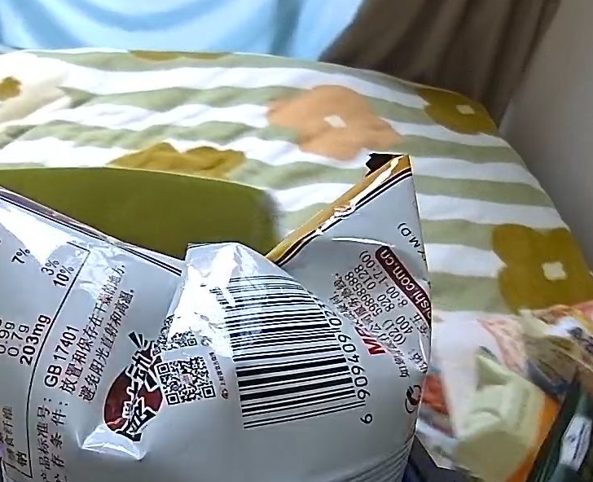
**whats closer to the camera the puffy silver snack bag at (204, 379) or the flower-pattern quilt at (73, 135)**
The puffy silver snack bag

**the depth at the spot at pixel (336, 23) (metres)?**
1.45 m

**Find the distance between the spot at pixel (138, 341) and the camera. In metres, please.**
0.07 m

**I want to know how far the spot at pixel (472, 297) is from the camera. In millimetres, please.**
766 mm

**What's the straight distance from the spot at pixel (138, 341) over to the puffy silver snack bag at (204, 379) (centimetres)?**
1 cm

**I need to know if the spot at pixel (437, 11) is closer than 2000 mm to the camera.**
Yes

